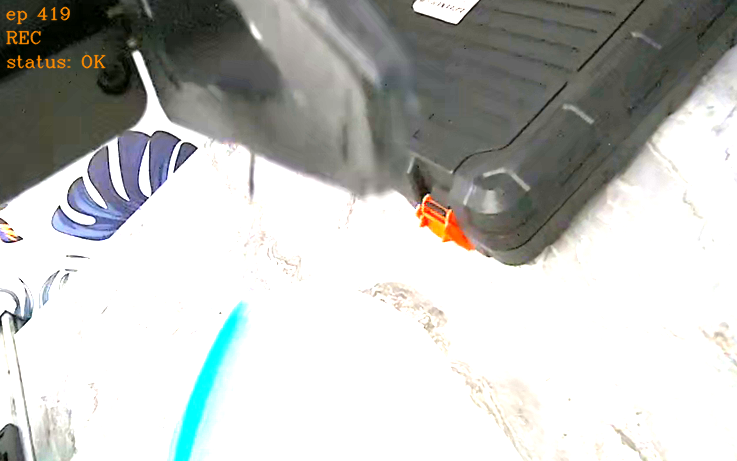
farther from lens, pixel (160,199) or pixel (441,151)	pixel (160,199)
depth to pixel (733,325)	15 inches
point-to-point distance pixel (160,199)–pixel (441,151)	17 inches
